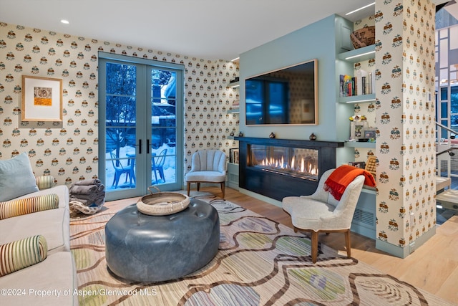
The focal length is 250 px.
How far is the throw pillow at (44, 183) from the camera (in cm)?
326.0
